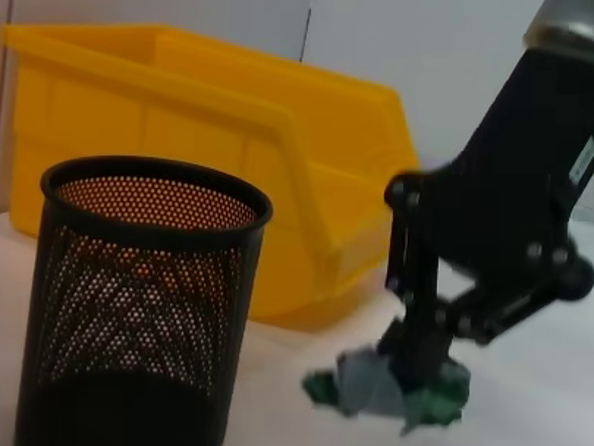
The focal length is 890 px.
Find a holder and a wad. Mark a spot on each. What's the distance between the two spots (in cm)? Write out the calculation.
Holder: pixel (135, 320), depth ~ 30.7 cm
Wad: pixel (383, 386), depth ~ 33.0 cm
Offset across the image ~ 8.9 cm
Depth offset = 33.0 - 30.7 = 2.3 cm
Distance = sqrt(offset across the image**2 + depth offset**2) = sqrt(8.9**2 + 2.3**2) = 9.2 cm
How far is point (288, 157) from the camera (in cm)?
43.9
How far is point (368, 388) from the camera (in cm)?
33.0
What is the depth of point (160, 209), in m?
0.369
